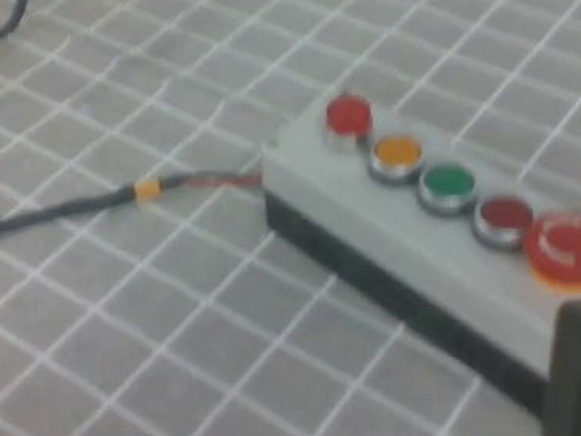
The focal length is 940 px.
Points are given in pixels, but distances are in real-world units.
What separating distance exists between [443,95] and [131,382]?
0.932 ft

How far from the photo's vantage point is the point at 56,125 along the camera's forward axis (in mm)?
623

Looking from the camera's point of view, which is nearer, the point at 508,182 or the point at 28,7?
the point at 508,182

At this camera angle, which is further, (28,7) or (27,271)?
(28,7)

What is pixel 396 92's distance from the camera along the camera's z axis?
0.628 metres

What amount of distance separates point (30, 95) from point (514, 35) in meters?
0.341

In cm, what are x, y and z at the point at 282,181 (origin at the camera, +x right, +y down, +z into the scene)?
(-0.4, -2.0, 50.5)

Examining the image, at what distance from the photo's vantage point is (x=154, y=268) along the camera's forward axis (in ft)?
1.737

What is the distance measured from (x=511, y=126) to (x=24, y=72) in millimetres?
339

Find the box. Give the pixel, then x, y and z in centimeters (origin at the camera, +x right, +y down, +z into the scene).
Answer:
(457, 237), at (8.0, 0.9, 45.4)

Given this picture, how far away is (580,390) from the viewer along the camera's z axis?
96mm

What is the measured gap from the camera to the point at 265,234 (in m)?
0.542

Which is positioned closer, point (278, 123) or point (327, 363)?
point (327, 363)

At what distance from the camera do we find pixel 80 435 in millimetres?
460

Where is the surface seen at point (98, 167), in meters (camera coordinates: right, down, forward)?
(-0.121, -0.032, 0.591)

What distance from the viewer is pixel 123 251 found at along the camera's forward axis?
0.539 meters

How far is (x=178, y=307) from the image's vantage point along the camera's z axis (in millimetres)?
511

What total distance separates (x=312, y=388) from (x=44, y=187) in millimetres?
223
